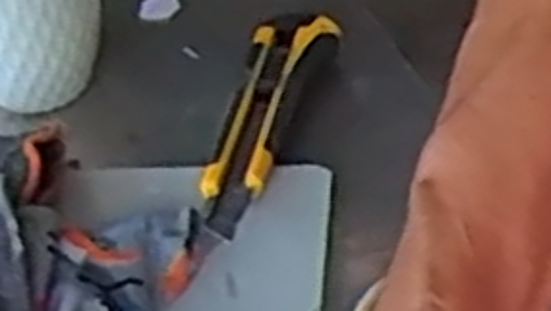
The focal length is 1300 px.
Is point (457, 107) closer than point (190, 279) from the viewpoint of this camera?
Yes

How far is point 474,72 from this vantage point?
0.335 meters

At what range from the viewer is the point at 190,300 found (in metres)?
0.567

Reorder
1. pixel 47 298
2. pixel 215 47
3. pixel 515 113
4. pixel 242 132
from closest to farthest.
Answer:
pixel 515 113 < pixel 47 298 < pixel 242 132 < pixel 215 47

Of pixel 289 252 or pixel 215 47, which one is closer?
pixel 289 252

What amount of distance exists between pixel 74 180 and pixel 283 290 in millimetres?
126

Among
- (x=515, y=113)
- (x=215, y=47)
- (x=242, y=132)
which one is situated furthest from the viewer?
(x=215, y=47)

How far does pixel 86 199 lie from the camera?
0.618m

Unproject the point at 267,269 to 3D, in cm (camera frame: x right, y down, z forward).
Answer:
(-0.3, 5.1, 58.0)

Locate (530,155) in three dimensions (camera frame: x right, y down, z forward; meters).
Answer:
(0.064, 0.000, 0.323)

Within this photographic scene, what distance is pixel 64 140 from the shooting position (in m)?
0.648

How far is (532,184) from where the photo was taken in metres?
0.323

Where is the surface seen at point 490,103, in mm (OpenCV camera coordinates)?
(55, -13, 328)

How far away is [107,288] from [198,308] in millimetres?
39

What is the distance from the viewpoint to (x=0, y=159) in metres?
0.623

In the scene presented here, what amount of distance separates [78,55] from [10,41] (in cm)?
3.7

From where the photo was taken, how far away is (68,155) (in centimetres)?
65.2

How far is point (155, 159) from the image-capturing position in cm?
64.0

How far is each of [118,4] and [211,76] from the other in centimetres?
9.4

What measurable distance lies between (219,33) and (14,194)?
160 mm

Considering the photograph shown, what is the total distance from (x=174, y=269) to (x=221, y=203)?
0.124ft

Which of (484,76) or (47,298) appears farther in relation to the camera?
(47,298)

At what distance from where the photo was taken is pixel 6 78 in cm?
64.4
